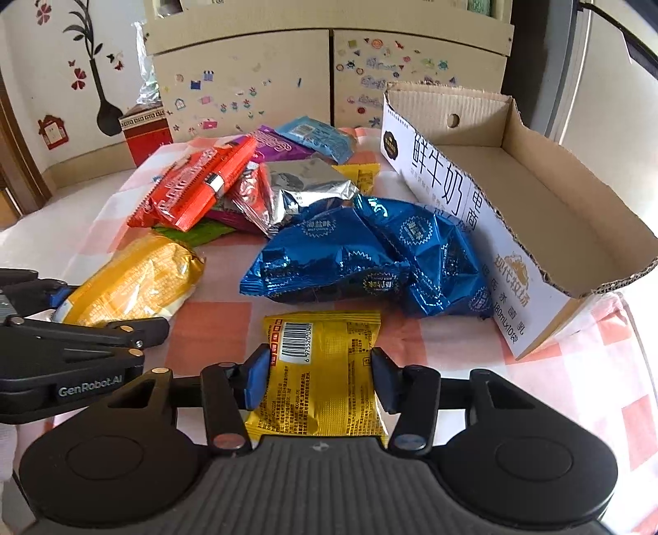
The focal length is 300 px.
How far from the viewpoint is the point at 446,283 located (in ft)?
0.528

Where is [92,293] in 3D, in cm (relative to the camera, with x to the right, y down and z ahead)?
(-13.4, 0.7, 14.3)

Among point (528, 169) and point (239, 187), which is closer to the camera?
point (239, 187)

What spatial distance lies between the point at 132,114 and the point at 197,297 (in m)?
0.613

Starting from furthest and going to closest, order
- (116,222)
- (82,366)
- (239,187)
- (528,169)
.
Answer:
(528,169) → (116,222) → (239,187) → (82,366)

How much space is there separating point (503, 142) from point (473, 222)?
0.264 meters

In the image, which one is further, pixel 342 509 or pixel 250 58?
pixel 250 58

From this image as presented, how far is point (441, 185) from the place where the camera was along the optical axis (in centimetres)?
21.6

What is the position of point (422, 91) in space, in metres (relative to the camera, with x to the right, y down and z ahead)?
(0.115, -0.211, 0.280)

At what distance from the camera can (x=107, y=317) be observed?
14.4cm

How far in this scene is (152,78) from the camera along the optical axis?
0.512 m

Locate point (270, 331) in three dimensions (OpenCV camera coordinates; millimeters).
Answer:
(-25, 26, 152)

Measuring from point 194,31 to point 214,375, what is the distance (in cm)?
44.8

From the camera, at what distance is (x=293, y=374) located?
131 mm

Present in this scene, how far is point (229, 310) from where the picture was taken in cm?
19.9

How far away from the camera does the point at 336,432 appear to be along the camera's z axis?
11.4 centimetres

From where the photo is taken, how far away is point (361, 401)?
12.2cm

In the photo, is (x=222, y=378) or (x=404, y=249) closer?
(x=222, y=378)

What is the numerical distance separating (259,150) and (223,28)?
0.706 ft

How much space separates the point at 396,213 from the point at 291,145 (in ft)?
0.607

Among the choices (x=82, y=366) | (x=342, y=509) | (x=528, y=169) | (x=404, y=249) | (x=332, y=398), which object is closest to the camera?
(x=342, y=509)

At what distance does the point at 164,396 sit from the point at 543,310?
174mm

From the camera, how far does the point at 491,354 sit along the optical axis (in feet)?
0.557
